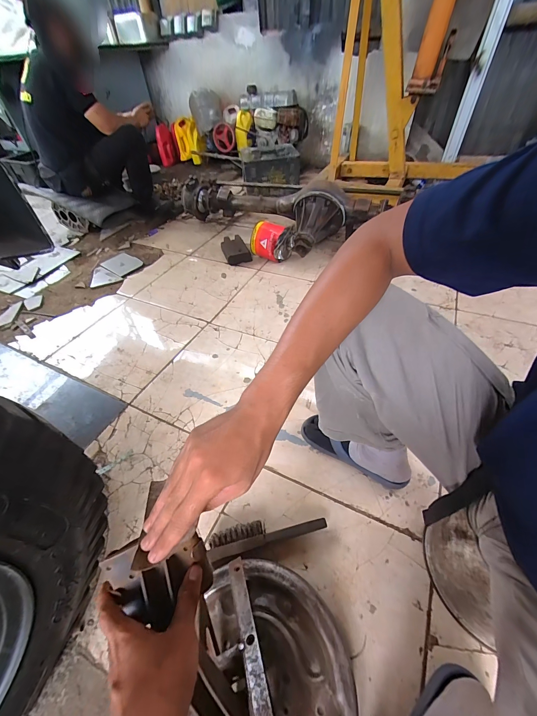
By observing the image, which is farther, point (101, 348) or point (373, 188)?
point (373, 188)

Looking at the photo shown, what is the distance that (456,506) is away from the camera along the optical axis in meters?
0.41

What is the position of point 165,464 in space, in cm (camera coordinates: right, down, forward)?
(-25.7, 26.6, 70.9)

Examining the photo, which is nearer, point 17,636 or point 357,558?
point 17,636

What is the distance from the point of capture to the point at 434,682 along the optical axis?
0.41m

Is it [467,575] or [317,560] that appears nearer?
[467,575]

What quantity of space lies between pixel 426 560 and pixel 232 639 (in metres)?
0.37

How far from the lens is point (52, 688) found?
46.2 centimetres

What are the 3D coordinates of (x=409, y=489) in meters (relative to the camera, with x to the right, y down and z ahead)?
(0.307, 0.287, 0.621)

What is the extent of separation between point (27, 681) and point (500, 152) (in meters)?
3.19

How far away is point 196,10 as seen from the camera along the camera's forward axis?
1.68 metres

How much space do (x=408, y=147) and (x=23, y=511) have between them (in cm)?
262.3

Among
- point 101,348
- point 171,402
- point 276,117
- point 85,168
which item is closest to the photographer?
point 171,402

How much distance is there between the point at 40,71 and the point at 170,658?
6.108 feet

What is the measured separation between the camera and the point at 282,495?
0.63 meters

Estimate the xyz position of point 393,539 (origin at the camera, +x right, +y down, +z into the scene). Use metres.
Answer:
(0.245, 0.357, 0.559)

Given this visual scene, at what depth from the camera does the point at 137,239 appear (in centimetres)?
159.0

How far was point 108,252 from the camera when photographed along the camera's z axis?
1.49 metres

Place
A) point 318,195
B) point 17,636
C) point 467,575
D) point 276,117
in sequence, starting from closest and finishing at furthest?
point 17,636
point 467,575
point 318,195
point 276,117

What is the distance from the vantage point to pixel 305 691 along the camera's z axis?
16.34 inches

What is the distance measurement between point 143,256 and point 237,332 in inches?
31.11

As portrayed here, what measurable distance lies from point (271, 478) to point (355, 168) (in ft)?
6.62

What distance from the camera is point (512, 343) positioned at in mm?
905
